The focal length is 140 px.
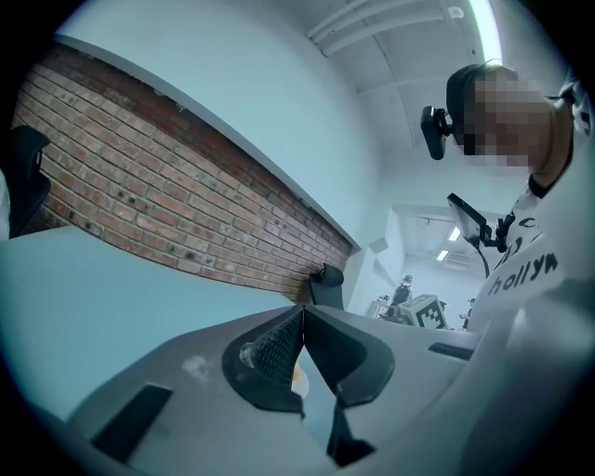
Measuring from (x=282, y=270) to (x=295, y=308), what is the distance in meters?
0.904

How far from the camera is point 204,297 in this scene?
0.459 meters

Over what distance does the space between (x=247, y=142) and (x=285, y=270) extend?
825 mm

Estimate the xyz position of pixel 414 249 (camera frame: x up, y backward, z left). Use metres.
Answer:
(-0.486, -4.658, -4.516)

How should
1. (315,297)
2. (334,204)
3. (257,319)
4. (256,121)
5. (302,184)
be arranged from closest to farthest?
(257,319), (256,121), (302,184), (315,297), (334,204)

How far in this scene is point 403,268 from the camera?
5141 mm

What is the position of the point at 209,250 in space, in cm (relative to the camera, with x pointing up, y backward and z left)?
(-6.6, -63.2, 45.0)

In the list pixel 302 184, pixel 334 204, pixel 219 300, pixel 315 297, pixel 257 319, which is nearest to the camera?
pixel 257 319

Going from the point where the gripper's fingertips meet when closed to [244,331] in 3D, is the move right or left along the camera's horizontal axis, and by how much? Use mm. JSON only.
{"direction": "left", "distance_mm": 39}

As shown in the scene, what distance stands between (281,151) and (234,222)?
45.8cm

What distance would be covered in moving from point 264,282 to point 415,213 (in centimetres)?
204.6

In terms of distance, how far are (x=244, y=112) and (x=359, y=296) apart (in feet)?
6.553

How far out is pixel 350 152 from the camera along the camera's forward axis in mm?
1180

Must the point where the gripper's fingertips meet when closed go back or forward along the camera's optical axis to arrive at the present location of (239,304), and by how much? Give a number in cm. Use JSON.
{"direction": "forward", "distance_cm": 43.6}

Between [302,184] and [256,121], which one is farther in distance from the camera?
[302,184]

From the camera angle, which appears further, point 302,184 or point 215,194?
point 302,184

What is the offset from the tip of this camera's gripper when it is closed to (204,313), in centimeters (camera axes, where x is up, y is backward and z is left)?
(-18.9, -25.3, 31.0)

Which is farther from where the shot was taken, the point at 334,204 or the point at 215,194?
the point at 334,204

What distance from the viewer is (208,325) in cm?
32.0

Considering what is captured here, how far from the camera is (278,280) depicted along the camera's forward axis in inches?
38.15

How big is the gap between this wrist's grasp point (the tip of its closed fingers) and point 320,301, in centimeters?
99.9

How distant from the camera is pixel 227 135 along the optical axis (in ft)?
1.771

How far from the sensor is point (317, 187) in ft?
3.012

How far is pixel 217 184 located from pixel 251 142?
26.1 cm

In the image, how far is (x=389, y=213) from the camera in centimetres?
156.2

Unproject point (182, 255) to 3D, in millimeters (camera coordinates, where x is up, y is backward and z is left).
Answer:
(-84, -544, 546)

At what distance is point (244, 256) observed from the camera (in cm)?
76.8
